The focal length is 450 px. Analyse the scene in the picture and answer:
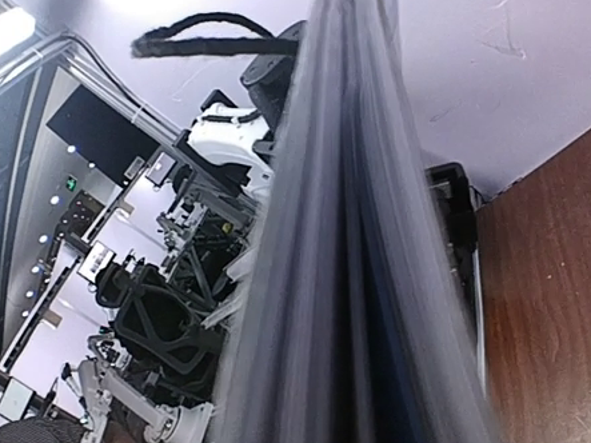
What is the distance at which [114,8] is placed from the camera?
66.9 centimetres

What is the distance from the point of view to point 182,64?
717 millimetres

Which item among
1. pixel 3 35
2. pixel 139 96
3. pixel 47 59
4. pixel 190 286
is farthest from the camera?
pixel 190 286

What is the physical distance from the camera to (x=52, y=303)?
3.211 metres

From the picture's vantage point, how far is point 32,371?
108.92 inches

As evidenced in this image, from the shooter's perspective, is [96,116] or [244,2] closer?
[244,2]

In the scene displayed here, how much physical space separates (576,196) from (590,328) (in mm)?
196

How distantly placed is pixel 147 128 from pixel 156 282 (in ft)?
7.046

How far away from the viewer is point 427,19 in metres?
0.564

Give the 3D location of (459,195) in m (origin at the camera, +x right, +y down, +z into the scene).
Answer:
(0.088, -0.014, 0.231)

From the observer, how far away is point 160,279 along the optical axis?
2.870 meters

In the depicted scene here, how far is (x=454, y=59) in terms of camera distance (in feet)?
1.942

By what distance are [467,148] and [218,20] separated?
44.6 centimetres

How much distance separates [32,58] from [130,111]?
8.11 inches

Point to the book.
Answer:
[343,288]

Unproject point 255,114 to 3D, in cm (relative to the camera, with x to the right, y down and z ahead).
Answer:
(-3.9, -10.2, 42.4)

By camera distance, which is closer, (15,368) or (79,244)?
(15,368)

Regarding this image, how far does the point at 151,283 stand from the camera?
268.9cm
